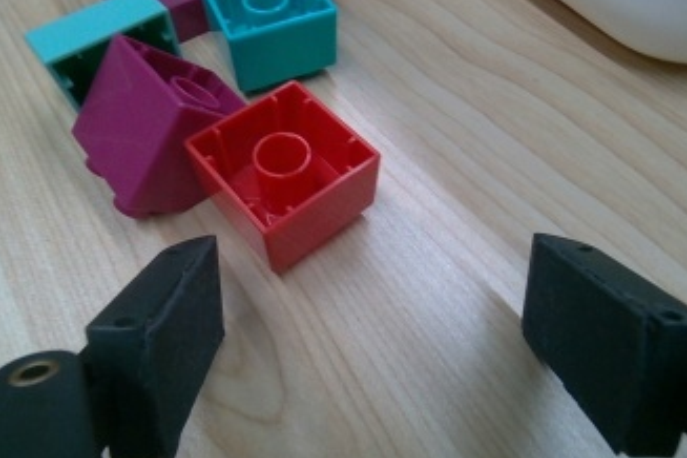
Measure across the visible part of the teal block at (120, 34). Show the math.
Actual size: about 3.3 cm
Edges: (50, 71), (167, 10)
Size in the image = sqrt((167 - 50)^2 + (71 - 10)^2) = 132 px
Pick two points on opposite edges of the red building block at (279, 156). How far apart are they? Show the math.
Actual size: about 3.6 cm
Edges: (244, 109), (337, 231)
Size in the image = sqrt((337 - 244)^2 + (231 - 109)^2) = 153 px
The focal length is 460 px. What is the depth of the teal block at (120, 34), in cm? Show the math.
Distance = focal length * actual size / size in the image = 460 * 3.3 / 132 = 11.5 cm
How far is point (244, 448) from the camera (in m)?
0.09
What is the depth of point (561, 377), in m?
0.08
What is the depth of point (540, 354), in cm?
9.4
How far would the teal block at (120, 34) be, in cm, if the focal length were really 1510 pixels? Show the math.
Distance = focal length * actual size / size in the image = 1510 * 3.3 / 132 = 37.8 cm
